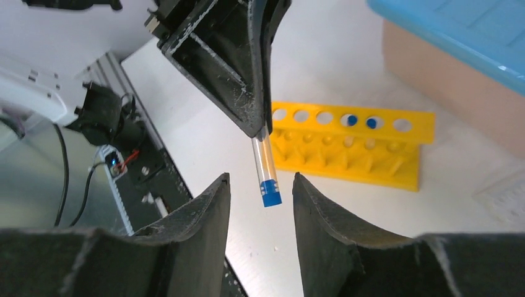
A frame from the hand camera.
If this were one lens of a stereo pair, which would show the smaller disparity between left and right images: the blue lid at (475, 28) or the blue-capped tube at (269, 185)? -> the blue lid
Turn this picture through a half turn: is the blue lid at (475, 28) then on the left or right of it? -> left
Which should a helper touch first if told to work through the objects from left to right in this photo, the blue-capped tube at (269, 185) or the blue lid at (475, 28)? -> the blue-capped tube
